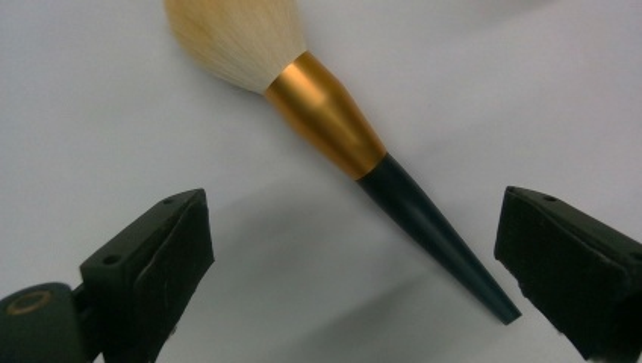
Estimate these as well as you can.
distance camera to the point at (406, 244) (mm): 139
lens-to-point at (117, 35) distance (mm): 124
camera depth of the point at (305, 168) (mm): 133
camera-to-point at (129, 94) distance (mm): 125
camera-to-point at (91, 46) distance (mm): 123
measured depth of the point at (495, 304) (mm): 135
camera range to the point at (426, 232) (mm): 125
